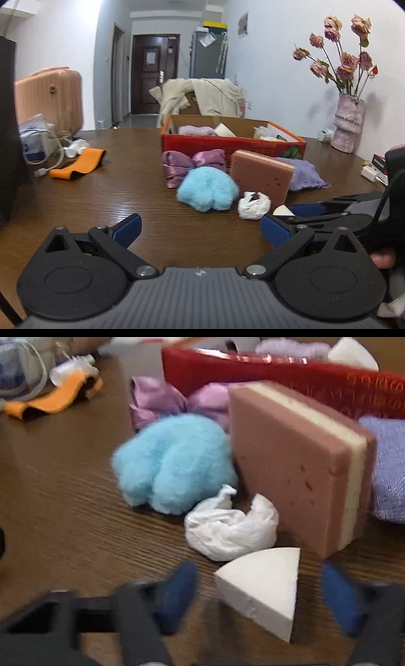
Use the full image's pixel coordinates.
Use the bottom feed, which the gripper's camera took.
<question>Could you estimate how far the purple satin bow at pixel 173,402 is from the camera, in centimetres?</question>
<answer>29.0</answer>
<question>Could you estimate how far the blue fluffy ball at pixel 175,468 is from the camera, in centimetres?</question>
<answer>23.0</answer>
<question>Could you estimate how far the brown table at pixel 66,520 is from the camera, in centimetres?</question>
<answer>24.6</answer>
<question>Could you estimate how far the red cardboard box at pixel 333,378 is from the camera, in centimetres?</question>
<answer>26.1</answer>
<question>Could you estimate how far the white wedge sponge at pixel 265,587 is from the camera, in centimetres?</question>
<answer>14.6</answer>
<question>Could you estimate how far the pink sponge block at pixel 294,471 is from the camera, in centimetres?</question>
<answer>18.6</answer>
